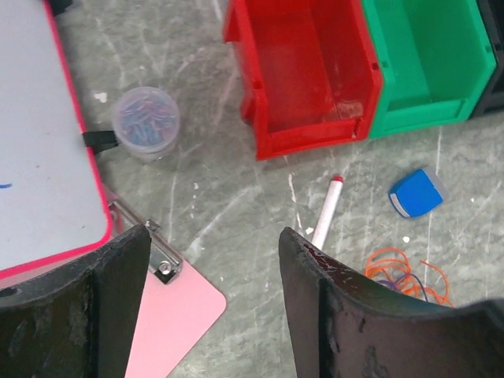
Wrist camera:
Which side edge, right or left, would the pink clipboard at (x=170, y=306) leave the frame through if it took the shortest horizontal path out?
left
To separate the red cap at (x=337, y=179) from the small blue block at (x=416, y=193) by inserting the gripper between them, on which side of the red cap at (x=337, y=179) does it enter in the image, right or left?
right
